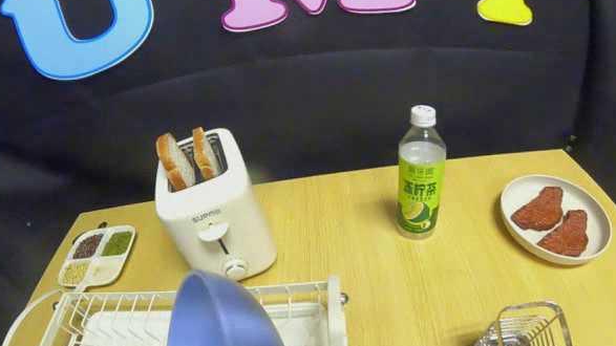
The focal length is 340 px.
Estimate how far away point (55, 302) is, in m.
0.502
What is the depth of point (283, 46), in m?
0.527
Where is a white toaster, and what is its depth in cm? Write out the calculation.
Location: (209, 212)
Edges: (164, 227), (253, 194)
Size in pixels = √((253 - 164)² + (227 - 194)²) = 95 px
Real size ≈ 11.5 cm
Distance = focal length · real size / size in pixels = 340 · 11.5 / 95 = 41.2 cm
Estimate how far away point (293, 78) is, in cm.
57.3
